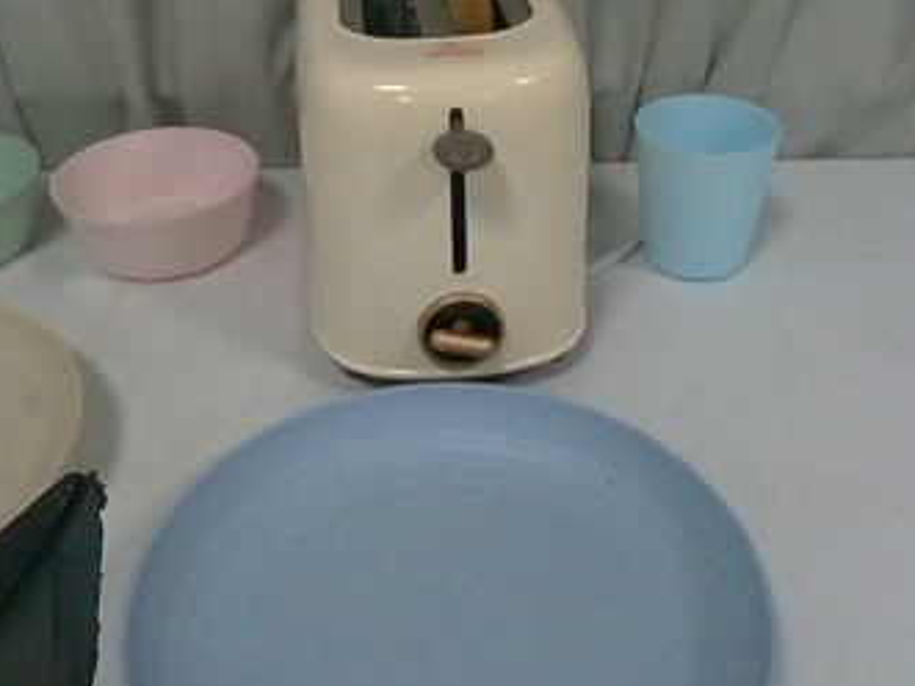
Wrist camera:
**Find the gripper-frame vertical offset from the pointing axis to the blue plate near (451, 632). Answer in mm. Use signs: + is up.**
-251

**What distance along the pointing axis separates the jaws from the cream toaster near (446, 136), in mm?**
326

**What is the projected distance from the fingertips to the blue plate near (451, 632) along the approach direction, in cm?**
19.3

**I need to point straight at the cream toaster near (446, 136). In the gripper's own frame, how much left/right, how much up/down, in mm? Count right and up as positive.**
2, -119

